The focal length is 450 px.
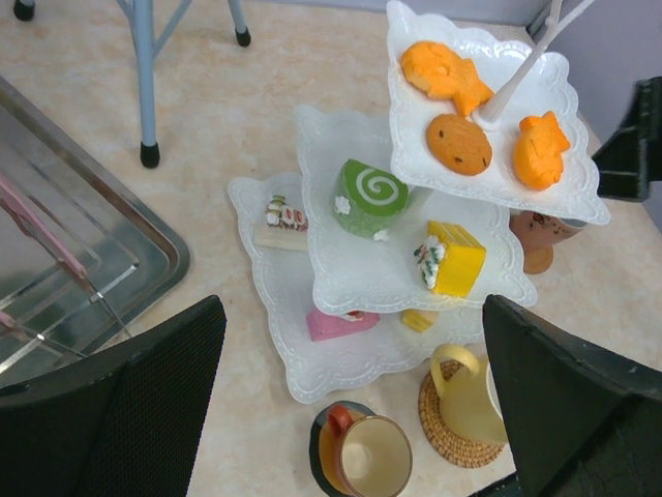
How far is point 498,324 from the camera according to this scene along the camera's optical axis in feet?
0.436

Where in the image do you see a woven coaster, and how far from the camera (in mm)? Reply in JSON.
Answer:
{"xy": [446, 435], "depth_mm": 440}

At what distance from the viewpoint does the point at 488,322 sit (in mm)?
141

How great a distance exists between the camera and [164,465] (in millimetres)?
103

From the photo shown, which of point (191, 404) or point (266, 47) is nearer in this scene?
point (191, 404)

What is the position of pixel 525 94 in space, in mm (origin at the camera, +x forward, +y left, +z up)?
(302, -135, 107)

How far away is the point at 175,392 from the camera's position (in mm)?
109

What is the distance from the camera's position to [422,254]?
351 mm

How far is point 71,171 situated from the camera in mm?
459

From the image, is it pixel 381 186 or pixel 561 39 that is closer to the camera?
pixel 381 186

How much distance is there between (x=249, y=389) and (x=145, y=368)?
1.109ft

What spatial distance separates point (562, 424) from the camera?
9.2cm

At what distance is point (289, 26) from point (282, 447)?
0.576 meters

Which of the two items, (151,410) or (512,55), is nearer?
(151,410)

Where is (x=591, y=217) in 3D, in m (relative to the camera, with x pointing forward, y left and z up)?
(0.266, -0.160, 0.019)

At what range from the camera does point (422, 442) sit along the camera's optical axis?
0.436 meters

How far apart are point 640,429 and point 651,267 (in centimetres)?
75.0

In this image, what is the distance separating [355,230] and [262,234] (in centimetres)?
13.2

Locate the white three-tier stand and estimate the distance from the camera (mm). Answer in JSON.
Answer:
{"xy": [322, 374], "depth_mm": 424}
